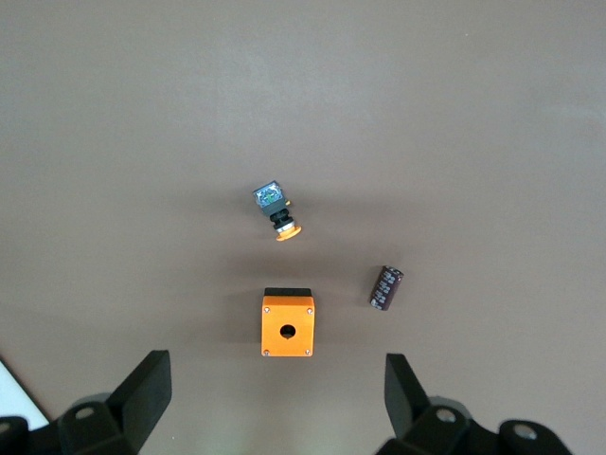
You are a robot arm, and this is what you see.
(1) To place the yellow-orange-capped button at the dark cylinder, which direction across the image would it travel, left or right?
Solution: right
(2) To reach the dark cylinder, which vertical direction in the picture must the yellow-orange-capped button travel?
Solution: down
(3) Is a 0.6 m forward movement of the gripper going to overshoot the dark cylinder with the fingertips?
Solution: yes
